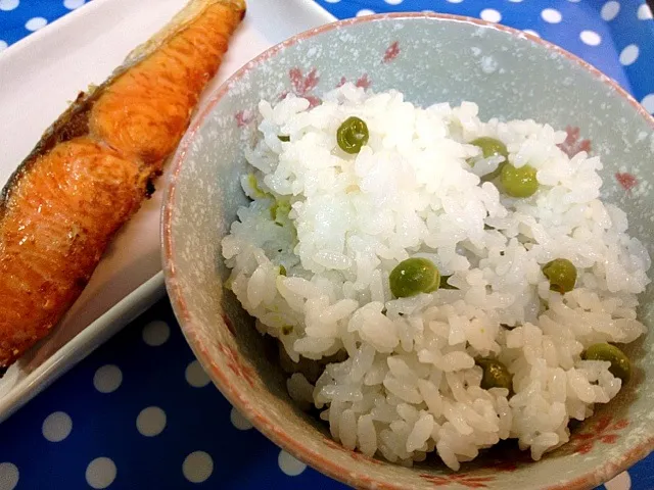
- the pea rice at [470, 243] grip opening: 83 mm
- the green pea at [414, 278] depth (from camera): 161 mm
